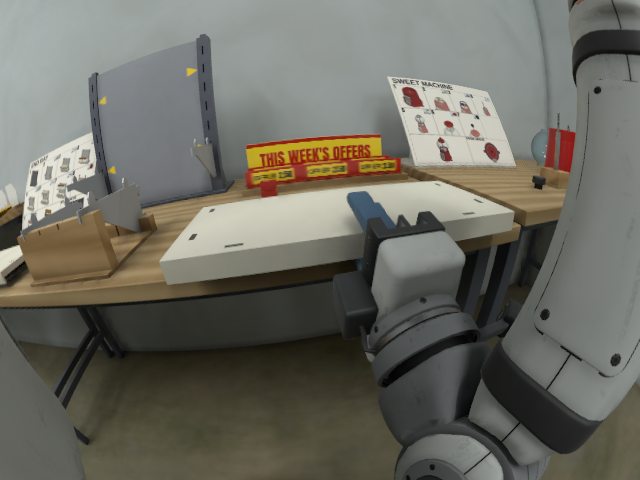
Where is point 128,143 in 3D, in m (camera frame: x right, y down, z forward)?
(-0.500, -0.252, 0.508)

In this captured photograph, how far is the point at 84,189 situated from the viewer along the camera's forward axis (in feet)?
1.43

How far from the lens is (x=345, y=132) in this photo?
0.78m

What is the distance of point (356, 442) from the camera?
2.050ft

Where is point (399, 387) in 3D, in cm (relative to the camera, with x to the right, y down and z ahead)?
(4.0, 7.5, 11.2)

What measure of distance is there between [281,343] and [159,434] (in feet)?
2.17

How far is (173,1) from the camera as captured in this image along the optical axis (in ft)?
1.58

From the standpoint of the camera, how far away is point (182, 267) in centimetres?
20.1

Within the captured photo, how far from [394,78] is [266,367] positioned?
44.61 inches

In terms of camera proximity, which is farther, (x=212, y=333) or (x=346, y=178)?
(x=212, y=333)

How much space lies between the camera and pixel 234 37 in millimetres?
591

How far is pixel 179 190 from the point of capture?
23.15 inches

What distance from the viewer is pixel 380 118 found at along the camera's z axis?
775 mm

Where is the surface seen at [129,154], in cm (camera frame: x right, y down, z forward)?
(-50.1, -22.5, 52.0)

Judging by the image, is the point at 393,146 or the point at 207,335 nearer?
the point at 393,146

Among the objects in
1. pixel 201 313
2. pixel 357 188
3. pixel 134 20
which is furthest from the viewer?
pixel 201 313

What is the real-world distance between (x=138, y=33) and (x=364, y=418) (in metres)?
1.50

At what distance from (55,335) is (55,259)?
1.46 meters

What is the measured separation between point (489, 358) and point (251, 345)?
1127 mm

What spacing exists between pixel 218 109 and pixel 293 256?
68.7 cm

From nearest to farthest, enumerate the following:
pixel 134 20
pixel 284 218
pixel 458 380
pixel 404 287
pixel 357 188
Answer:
pixel 458 380, pixel 404 287, pixel 284 218, pixel 357 188, pixel 134 20

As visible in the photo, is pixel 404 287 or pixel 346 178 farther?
pixel 346 178

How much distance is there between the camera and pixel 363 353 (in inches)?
38.62
